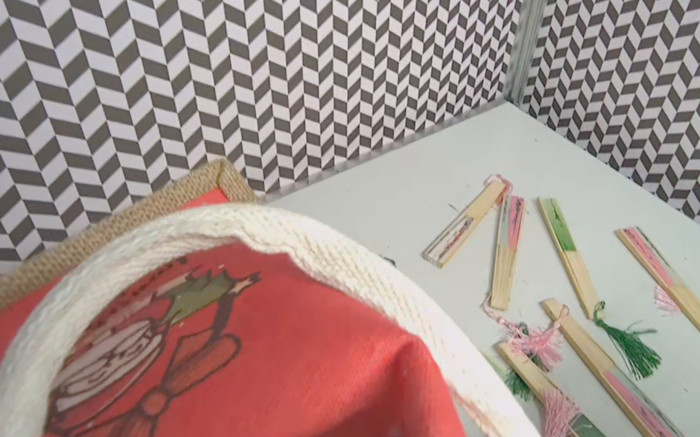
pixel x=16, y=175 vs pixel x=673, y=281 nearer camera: pixel x=16, y=175
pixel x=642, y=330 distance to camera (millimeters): 607
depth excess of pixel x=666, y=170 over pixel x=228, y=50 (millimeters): 205
